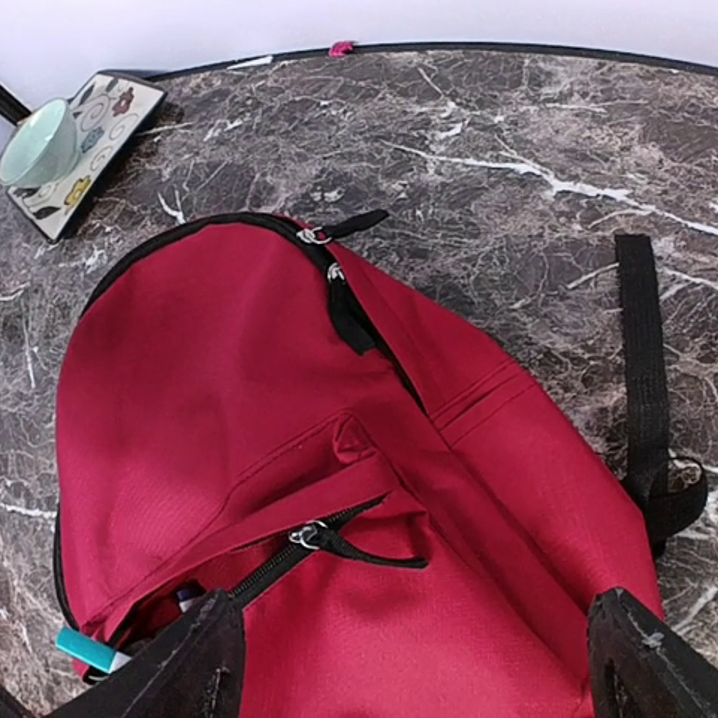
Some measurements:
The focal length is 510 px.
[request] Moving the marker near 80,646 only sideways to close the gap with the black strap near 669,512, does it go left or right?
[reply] Right
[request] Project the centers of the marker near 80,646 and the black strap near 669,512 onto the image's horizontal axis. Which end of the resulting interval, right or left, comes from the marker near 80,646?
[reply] Left
